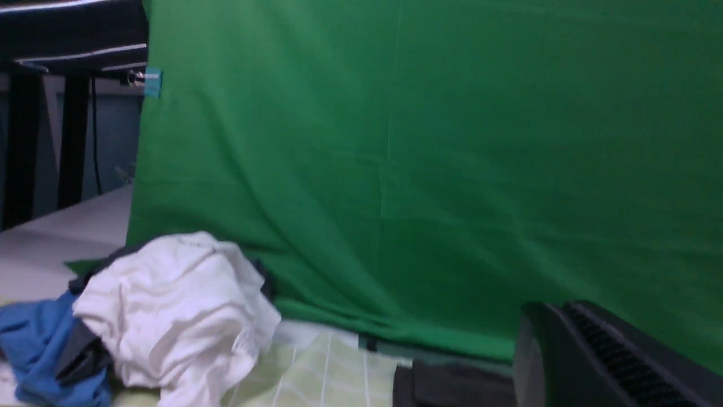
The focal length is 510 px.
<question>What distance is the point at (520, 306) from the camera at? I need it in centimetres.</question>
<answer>69.1 cm, roughly.</answer>
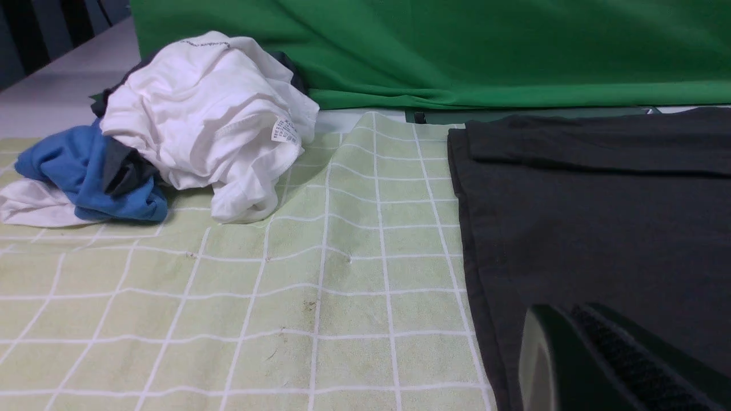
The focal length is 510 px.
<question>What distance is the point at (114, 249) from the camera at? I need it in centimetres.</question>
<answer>40.6 cm, roughly.</answer>
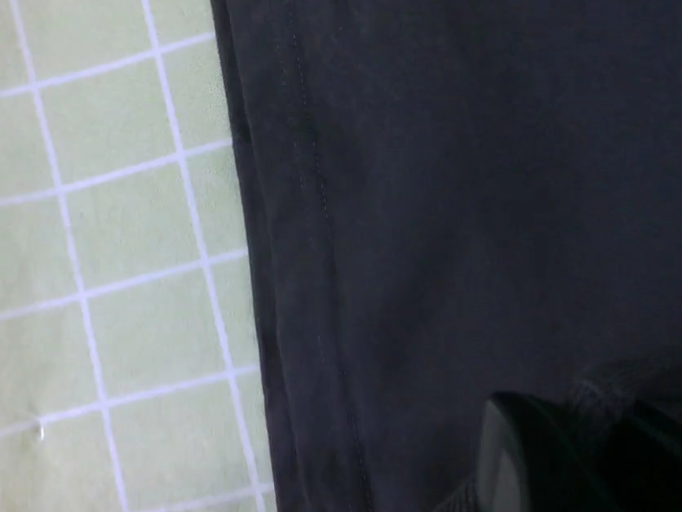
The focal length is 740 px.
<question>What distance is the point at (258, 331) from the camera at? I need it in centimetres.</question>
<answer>24.6 cm, roughly.</answer>
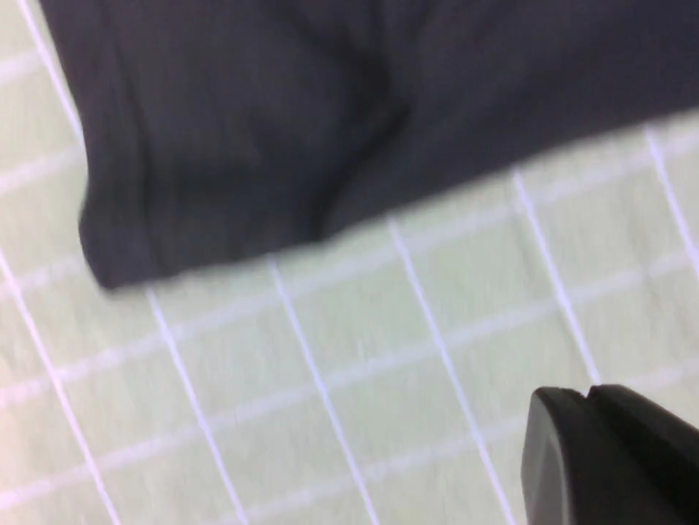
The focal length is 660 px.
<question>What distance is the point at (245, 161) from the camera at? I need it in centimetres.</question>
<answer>23.5 cm, roughly.</answer>
